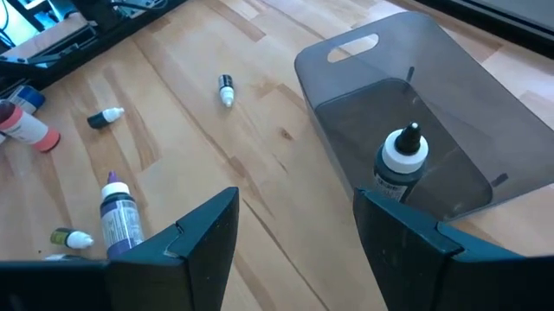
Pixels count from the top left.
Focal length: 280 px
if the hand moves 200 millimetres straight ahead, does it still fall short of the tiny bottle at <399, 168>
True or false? False
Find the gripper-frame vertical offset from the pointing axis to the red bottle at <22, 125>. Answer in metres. For the arm to point straight at the red bottle at <22, 125>, its up/down shift in gripper coordinates is 0.035 metres down.
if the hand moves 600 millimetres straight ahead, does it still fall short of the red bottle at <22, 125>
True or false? False
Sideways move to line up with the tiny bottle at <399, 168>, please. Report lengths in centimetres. For the tiny bottle at <399, 168>: 7.2 centimetres to the right.
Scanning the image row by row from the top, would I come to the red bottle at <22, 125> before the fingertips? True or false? True.
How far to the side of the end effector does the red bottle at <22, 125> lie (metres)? It's 0.335 metres to the left.
